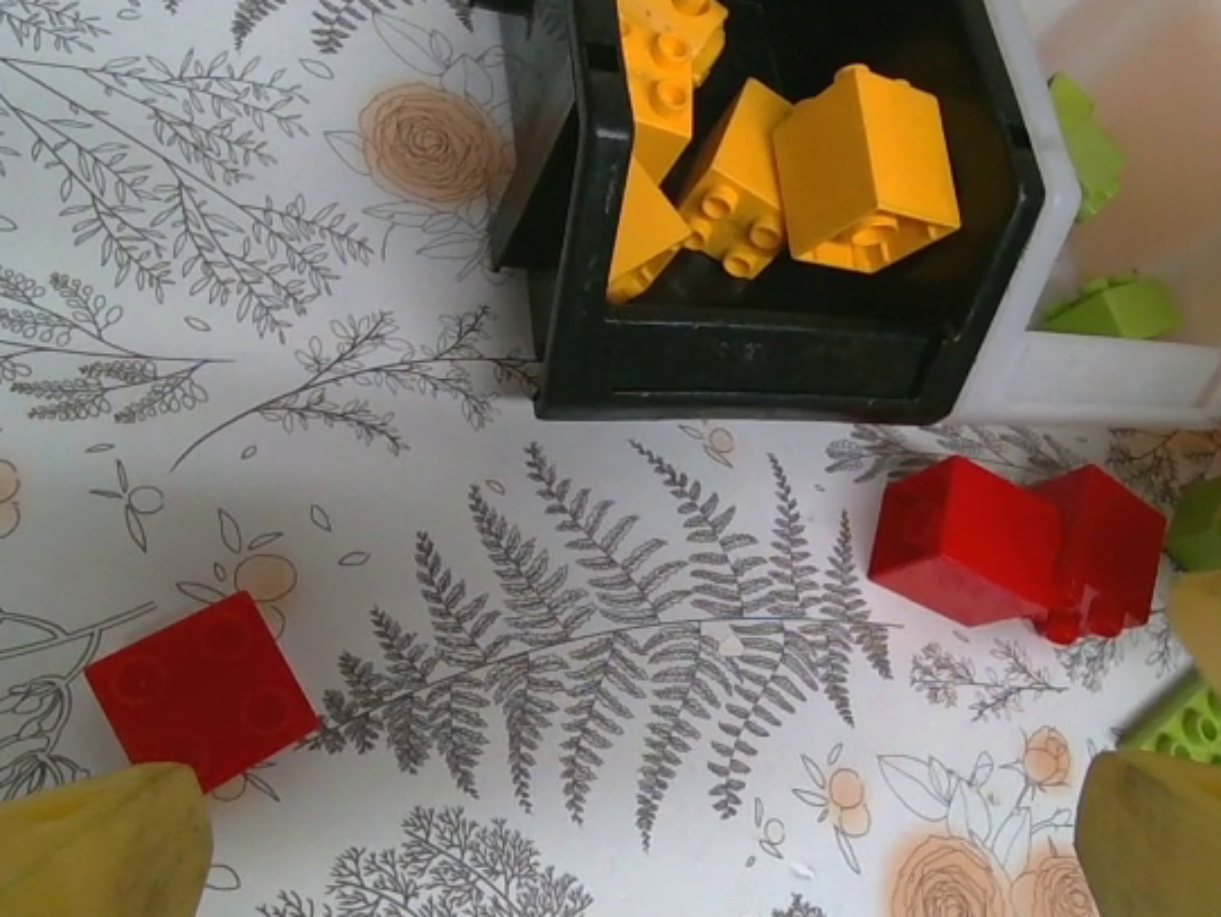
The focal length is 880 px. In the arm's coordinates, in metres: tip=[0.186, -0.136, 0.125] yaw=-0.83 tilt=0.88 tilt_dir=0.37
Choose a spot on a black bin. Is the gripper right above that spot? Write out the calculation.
Black bin: at (751, 363)
Where the gripper would land: (433, 801)
Offset right in the picture ≈ 0.065 m
Offset up in the picture ≈ 0.101 m
Picture right, in the arm's axes = (cos(yaw), sin(yaw)) = (cos(-0.83), sin(-0.83)) = (0.675, -0.738)
Picture up, in the arm's axes = (-sin(yaw), cos(yaw)) = (0.738, 0.675)
Move = offset right × picture right + offset up × picture up = 0.065 × (0.675, -0.738) + 0.101 × (0.738, 0.675) = (0.118, 0.020) m
New position = tip + move = (0.186, -0.136) + (0.118, 0.020) = (0.304, -0.116) m
Distance to move = √(0.118² + 0.020²) = 0.120 m
Lined up (within 0.02 m)? 0.120 ≥ 0.02, so no
